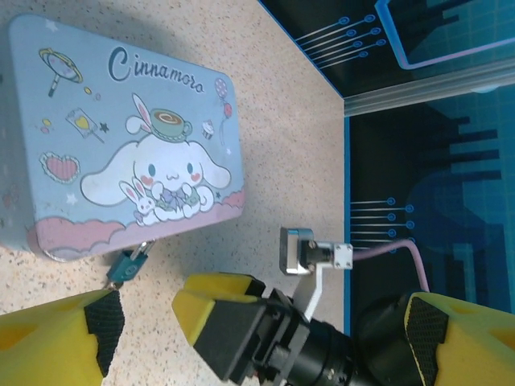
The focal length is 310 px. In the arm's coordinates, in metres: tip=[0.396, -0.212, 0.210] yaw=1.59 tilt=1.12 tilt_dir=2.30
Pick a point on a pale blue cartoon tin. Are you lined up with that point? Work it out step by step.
Pale blue cartoon tin: pixel (121, 154)
Spot straight below the gripper: (7, 270)
Error right in the image ≈ 0.026 m
Error up in the image ≈ 0.072 m
Image right, in the arm's axes = (cos(yaw), sin(yaw)) = (cos(1.59), sin(1.59)) = (-0.019, 1.000)
Image up, in the arm's axes = (-sin(yaw), cos(yaw)) = (-1.000, -0.019)
Move = error right × image right + error up × image up = 0.026 × (-0.019, 1.000) + 0.072 × (-1.000, -0.019) = (-0.072, 0.025) m
Target = tip + move = (0.396, -0.212) + (-0.072, 0.025) = (0.324, -0.187) m
Distance to move = √((-0.072)² + 0.025²) = 0.076 m
Lined up (within 0.02 m)? 0.076 ≥ 0.02, so no
